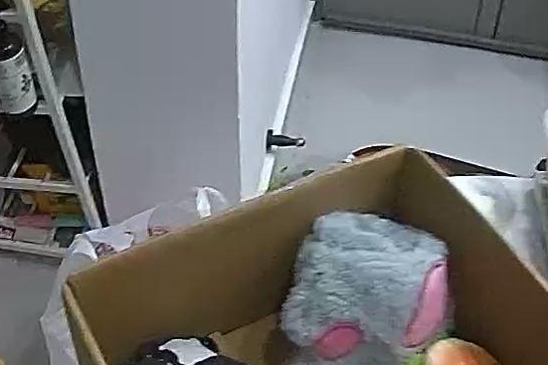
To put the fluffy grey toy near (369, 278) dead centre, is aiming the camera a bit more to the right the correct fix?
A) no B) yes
B
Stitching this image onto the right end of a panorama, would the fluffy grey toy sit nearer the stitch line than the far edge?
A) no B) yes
A
